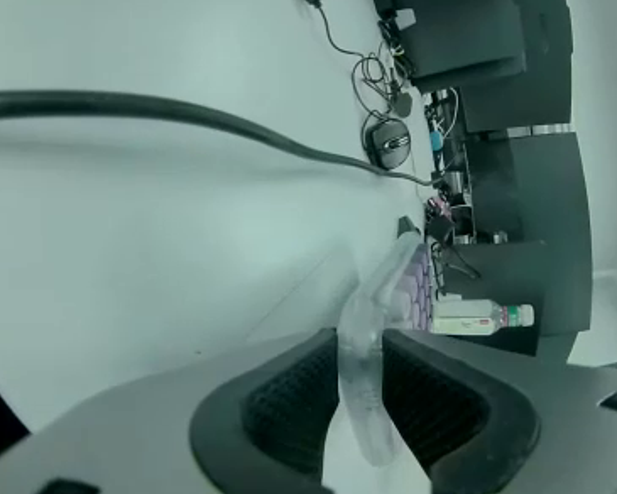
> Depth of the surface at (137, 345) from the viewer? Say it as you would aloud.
Eight centimetres.
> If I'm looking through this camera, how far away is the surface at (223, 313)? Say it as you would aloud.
Eleven centimetres.
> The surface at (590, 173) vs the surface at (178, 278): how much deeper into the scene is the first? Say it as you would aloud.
One hundred forty-nine centimetres.
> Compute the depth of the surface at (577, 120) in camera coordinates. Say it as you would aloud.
One hundred fifty-one centimetres.
